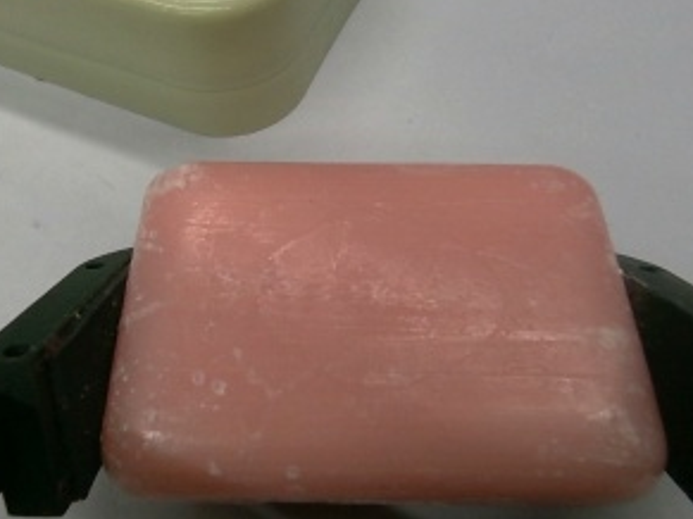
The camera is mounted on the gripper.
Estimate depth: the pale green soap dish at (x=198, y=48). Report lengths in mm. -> Roughly 103 millimetres.
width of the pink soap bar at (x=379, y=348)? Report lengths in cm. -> Roughly 4.6 centimetres.
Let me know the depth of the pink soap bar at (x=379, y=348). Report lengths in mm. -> Roughly 64 millimetres.
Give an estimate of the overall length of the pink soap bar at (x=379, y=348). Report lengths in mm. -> Roughly 67 millimetres.
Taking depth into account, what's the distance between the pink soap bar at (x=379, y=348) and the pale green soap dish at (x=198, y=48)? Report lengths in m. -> Roughly 0.073 metres.
